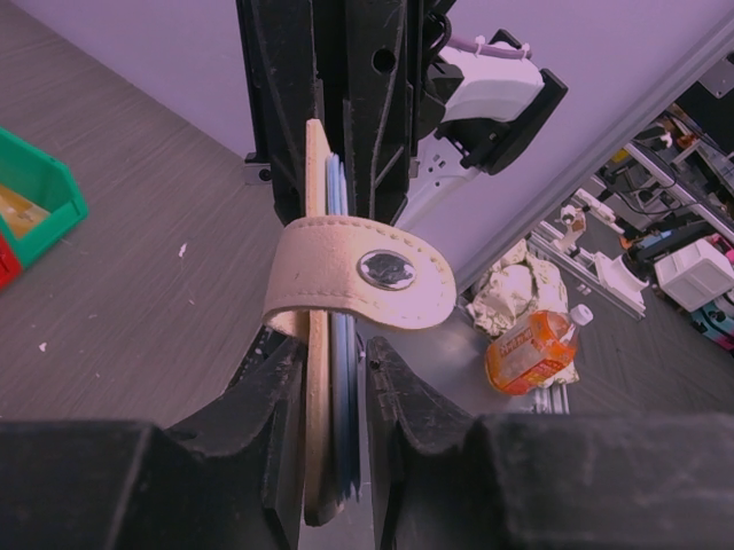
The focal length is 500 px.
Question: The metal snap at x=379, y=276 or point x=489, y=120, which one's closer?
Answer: the metal snap at x=379, y=276

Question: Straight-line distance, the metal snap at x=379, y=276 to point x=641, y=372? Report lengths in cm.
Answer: roughly 366.7 cm

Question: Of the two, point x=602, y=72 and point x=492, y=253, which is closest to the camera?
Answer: point x=602, y=72

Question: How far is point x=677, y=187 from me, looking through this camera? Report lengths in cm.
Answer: roughly 89.0 cm

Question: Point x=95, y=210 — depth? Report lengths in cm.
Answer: roughly 65.1 cm

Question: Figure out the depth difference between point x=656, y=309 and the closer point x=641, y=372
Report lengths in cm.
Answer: roughly 89.1 cm

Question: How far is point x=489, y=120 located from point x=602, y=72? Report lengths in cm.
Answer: roughly 32.5 cm

